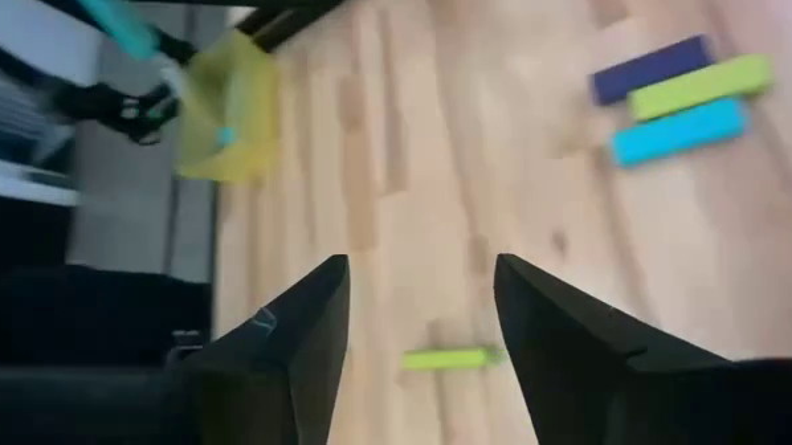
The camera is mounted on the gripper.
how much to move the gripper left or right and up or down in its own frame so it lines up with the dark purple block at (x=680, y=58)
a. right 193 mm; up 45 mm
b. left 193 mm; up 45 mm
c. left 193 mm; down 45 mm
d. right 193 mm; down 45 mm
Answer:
a
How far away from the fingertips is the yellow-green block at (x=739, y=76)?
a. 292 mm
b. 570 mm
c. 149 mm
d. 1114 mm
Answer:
a
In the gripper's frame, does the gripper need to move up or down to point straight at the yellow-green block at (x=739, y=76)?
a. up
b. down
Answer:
a
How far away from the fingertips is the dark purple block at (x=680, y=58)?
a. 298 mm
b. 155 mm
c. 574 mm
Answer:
a
